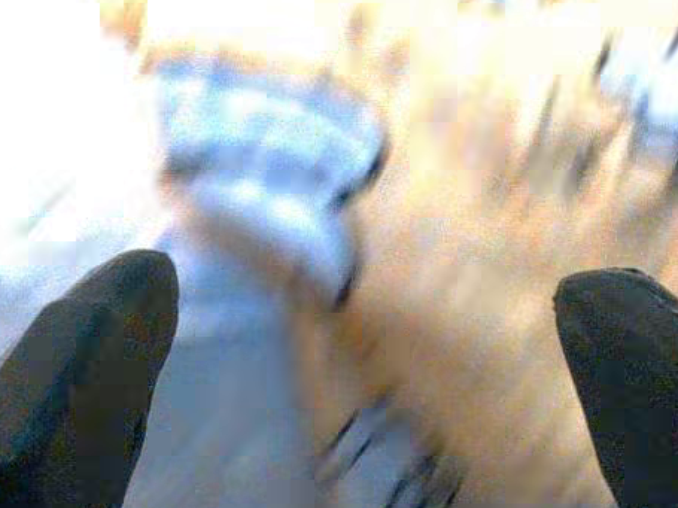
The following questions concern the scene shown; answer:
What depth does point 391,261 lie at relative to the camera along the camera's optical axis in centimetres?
29.7

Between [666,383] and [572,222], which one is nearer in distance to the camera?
[666,383]

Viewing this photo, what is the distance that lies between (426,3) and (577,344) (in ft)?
0.915

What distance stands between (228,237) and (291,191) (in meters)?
0.036

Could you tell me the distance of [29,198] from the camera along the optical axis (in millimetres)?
251

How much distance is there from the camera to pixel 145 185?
0.263 m

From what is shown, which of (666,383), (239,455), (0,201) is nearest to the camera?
(666,383)

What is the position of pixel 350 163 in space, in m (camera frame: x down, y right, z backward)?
(-0.042, 0.006, -0.281)

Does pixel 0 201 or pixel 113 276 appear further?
pixel 0 201

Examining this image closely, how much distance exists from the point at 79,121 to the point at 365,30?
0.145m

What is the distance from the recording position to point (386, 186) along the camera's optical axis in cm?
29.2

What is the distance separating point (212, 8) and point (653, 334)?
275mm

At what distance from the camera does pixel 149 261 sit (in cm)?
9.6

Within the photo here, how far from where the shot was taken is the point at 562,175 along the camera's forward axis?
0.350m

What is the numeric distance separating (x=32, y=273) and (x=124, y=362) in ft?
0.664

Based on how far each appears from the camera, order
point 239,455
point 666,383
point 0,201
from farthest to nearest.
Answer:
point 239,455 → point 0,201 → point 666,383

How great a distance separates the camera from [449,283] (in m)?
0.312

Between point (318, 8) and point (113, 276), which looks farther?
point (318, 8)

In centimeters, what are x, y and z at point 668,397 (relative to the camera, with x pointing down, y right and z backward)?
(1.7, 3.8, -7.2)

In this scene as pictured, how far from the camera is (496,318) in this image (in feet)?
1.075

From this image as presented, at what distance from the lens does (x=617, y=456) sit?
0.083 m

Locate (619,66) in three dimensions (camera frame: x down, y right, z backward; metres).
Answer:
(-0.115, 0.172, -0.373)
